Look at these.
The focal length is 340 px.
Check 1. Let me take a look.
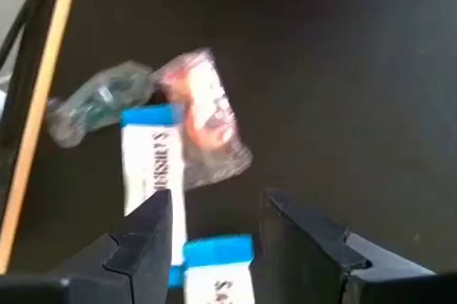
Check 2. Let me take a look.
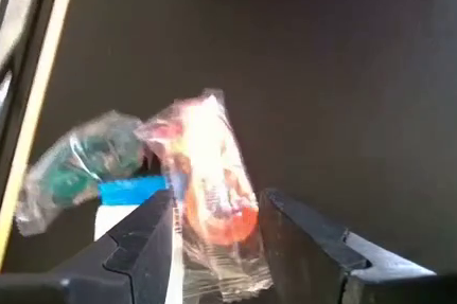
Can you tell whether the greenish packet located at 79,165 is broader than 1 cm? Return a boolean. true
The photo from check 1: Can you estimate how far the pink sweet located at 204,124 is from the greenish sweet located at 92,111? It's about 6.3 cm.
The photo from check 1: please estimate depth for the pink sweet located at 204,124 The pink sweet located at 204,124 sits about 17.6 cm away.
